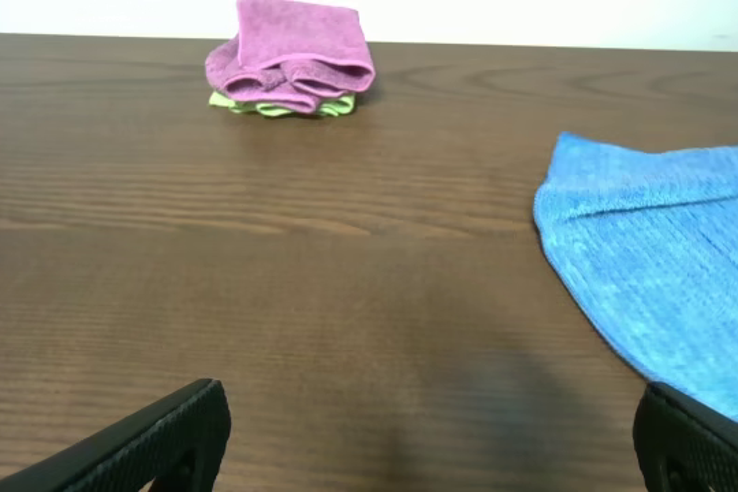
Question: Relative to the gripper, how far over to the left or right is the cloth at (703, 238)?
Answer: I need to move sideways to line up with the cloth at (703, 238), and the move is 202 millimeters right.

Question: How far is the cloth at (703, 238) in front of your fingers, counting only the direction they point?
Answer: The fingertips would draw even with the cloth at (703, 238) after a forward move of 223 millimeters.

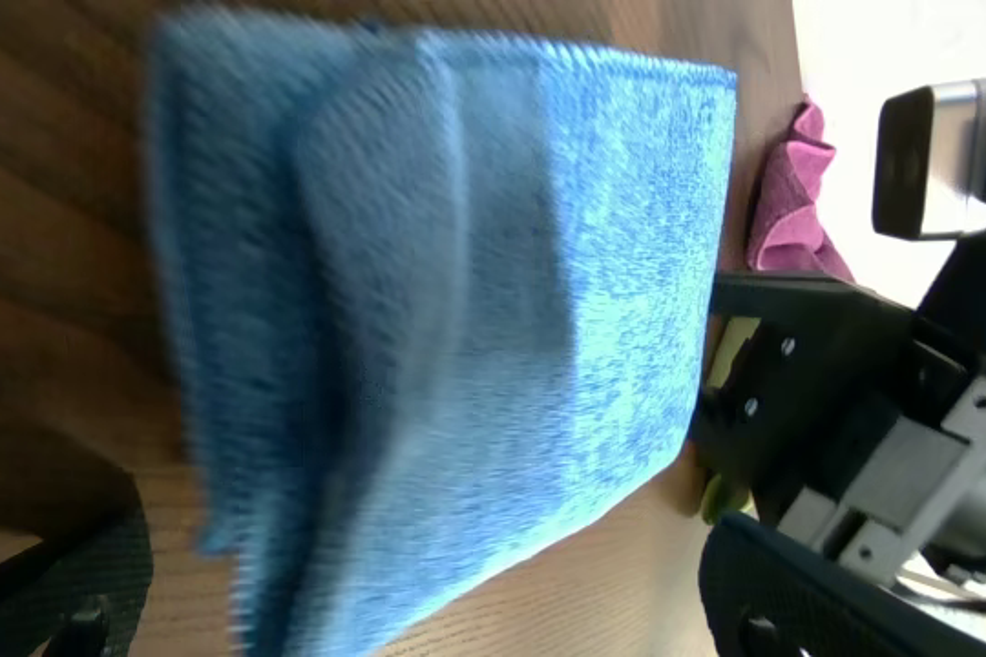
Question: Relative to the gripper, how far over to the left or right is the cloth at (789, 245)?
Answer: I need to move sideways to line up with the cloth at (789, 245), and the move is 273 millimeters right.

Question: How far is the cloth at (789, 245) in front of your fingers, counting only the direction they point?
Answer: The fingertips would draw even with the cloth at (789, 245) after a forward move of 347 millimeters.

